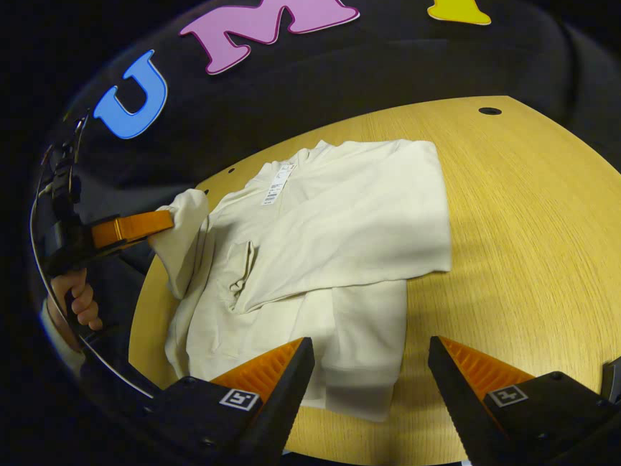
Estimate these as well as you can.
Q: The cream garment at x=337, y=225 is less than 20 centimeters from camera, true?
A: no
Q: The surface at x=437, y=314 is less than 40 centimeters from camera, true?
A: yes
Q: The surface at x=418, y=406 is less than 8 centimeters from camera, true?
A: no
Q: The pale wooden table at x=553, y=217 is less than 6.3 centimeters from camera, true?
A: no
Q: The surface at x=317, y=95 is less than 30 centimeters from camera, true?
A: no
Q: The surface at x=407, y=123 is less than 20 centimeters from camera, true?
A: no
